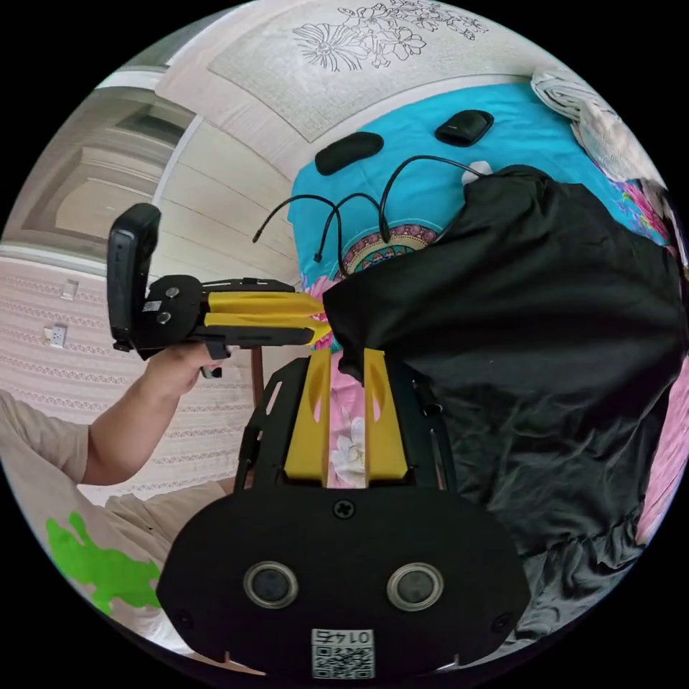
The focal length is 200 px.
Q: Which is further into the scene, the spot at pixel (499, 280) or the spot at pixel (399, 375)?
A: the spot at pixel (499, 280)
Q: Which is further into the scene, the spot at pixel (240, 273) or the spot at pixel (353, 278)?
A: the spot at pixel (240, 273)
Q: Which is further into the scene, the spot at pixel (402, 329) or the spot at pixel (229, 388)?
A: the spot at pixel (229, 388)
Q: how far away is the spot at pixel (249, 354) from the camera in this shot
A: 54.4 in
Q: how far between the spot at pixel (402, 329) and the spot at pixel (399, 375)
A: 5.0 in
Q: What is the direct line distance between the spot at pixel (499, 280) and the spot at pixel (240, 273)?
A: 48.8 in
